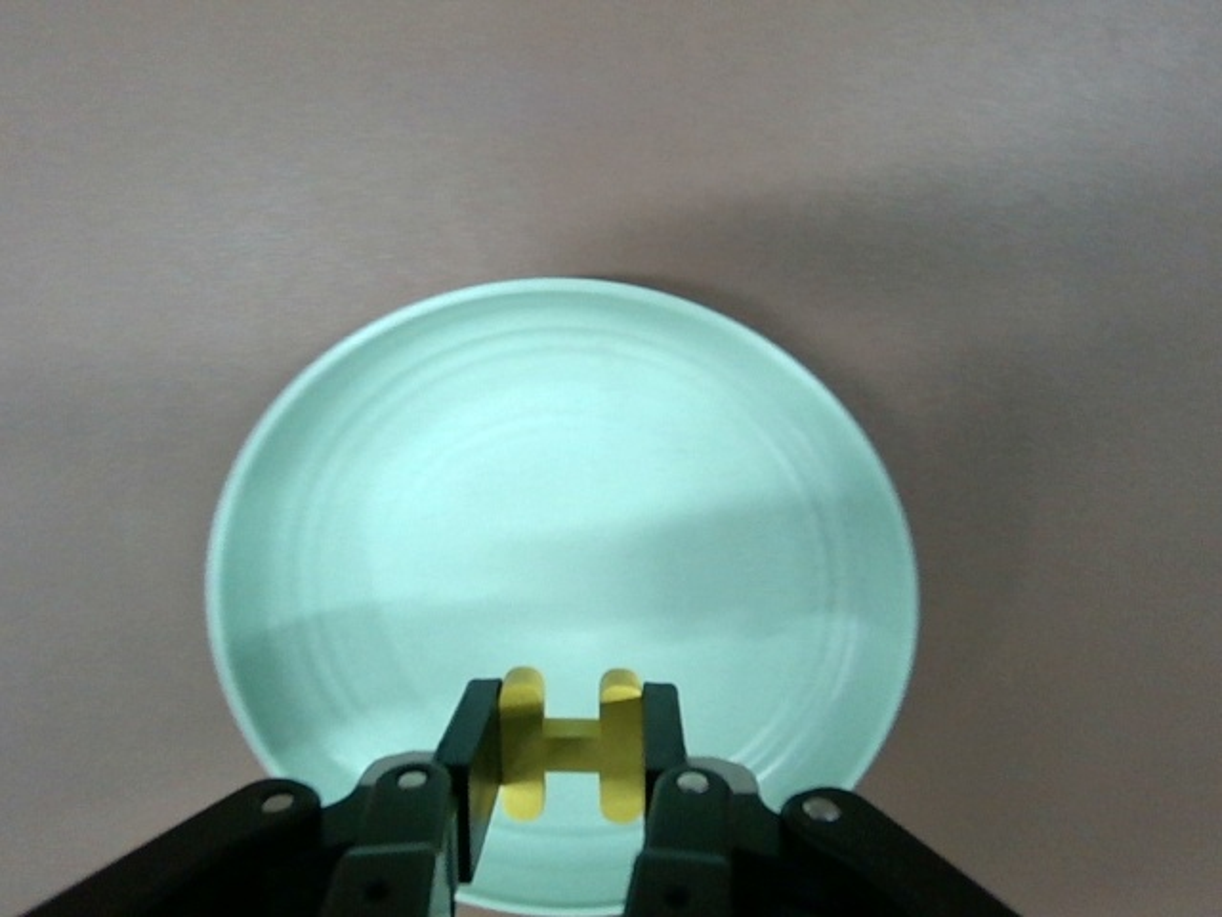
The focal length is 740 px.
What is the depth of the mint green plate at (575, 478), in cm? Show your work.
Physical size ≈ 18.9 cm
Edges: (213, 536), (910, 545)
Size in the image = √((910 − 213)² + (545 − 536)²) = 697 px
Depth = focal length × physical size / size in the image = 740 × 18.9 / 697 = 20.1 cm
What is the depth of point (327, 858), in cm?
10.6
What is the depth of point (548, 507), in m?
0.222
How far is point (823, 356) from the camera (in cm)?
21.5
